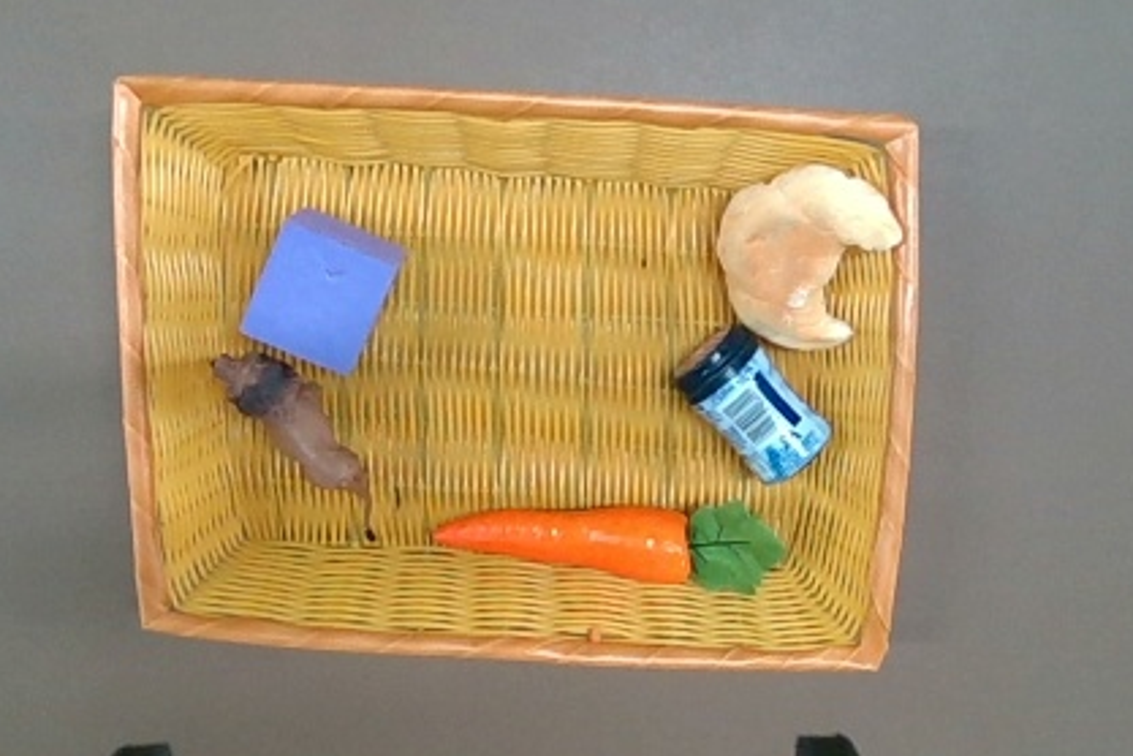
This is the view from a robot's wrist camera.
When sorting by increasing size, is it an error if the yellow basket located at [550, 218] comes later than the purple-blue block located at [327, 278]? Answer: no
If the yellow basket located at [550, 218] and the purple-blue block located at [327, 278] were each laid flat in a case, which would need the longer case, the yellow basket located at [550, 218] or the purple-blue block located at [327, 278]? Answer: the yellow basket
